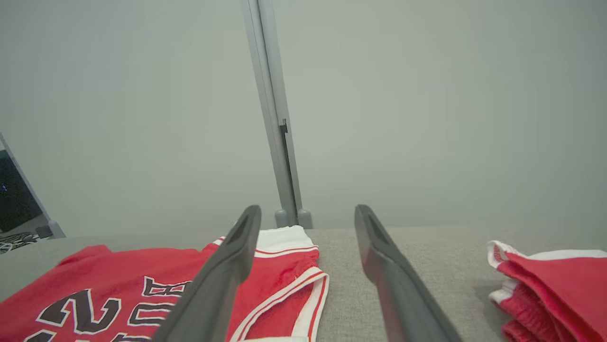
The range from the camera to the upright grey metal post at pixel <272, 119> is 0.611m.
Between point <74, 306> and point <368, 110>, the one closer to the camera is point <74, 306>.
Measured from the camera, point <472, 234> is 0.301m away.
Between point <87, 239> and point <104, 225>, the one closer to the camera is point <87, 239>.
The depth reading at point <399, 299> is 0.067m.
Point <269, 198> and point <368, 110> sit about 0.365m from each other.
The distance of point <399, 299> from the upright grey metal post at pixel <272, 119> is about 0.596m.
